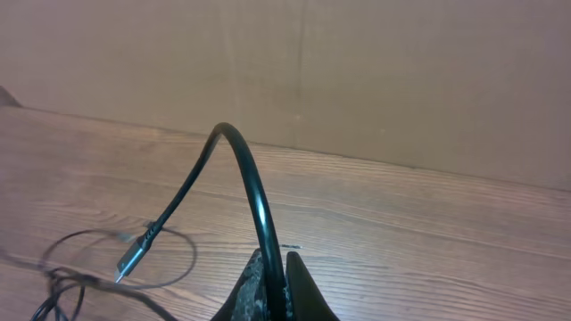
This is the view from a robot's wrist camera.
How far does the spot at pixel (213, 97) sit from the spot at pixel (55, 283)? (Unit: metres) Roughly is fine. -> About 0.49 metres.
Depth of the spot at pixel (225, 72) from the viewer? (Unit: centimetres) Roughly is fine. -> I'd estimate 60 centimetres.
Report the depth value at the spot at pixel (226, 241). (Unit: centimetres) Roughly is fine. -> Maybe 61 centimetres.
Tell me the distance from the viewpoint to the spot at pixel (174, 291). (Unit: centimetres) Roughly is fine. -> It's roughly 55 centimetres from the lens.
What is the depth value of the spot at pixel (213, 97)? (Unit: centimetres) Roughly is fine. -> The depth is 66 centimetres.
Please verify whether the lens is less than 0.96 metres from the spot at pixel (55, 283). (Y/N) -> Y
